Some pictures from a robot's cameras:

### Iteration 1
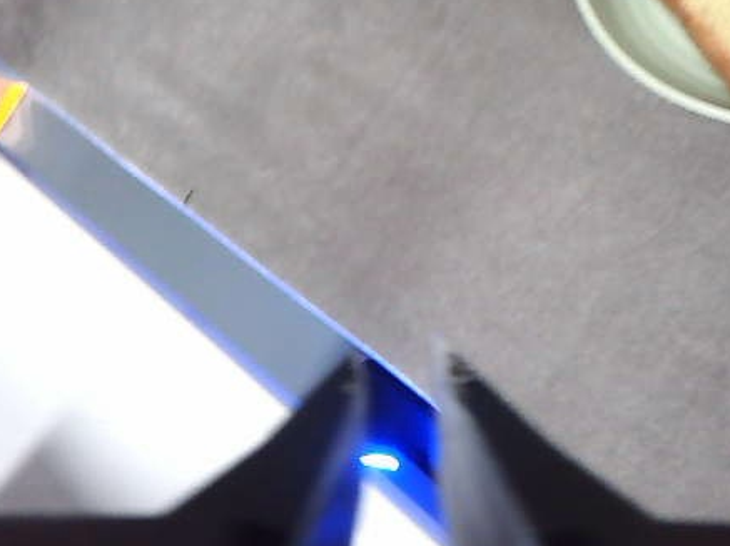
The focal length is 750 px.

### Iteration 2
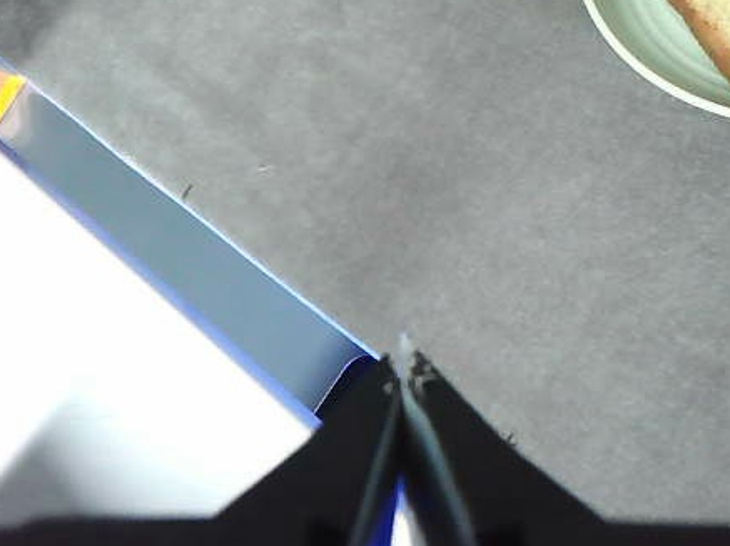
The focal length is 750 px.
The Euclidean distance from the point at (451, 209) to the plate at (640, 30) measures 11.2 cm.
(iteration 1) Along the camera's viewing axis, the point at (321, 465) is 9.2 cm out.

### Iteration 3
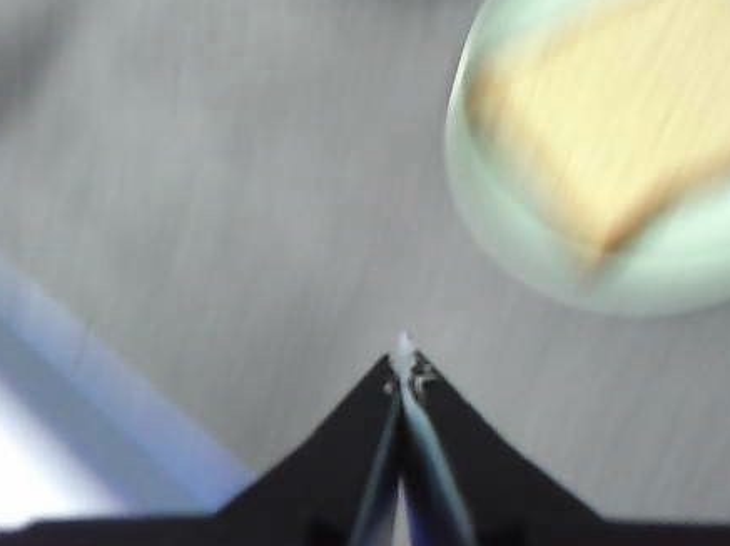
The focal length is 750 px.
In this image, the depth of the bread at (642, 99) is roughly 37.8 cm.
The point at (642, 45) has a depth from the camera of 39.1 cm.
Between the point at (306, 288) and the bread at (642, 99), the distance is 20.1 cm.
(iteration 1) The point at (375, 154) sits 36.0 cm from the camera.
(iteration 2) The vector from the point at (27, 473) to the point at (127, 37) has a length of 24.8 cm.
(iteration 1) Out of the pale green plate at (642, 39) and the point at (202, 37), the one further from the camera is the point at (202, 37).
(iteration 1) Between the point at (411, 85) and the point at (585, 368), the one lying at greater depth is the point at (411, 85).
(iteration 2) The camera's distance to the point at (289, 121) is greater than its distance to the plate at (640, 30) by 7.0 cm.
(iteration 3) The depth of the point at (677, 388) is 32.6 cm.
